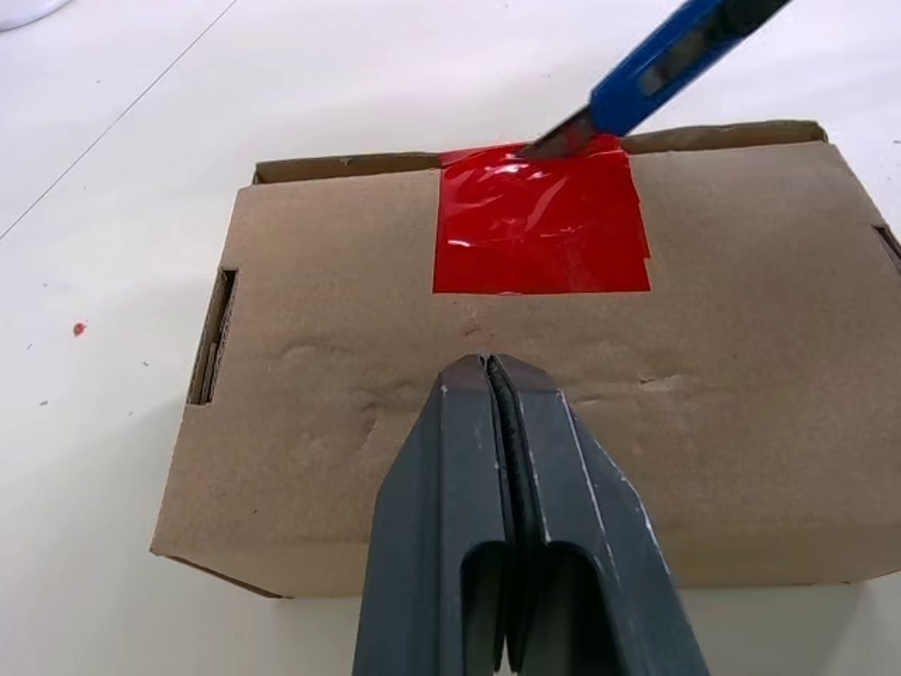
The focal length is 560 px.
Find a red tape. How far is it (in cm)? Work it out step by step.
Position in the image: (527, 226)
Edges: (438, 218), (639, 213)
Apparent span = √((639 - 438)² + (218 - 213)²) = 201 px
Real span ≈ 4.5 cm
Depth = focal length · real span / apparent span = 560 · 4.5 / 201 = 12.5 cm
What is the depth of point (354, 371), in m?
0.109
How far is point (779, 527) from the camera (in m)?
0.086
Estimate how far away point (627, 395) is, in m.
0.101
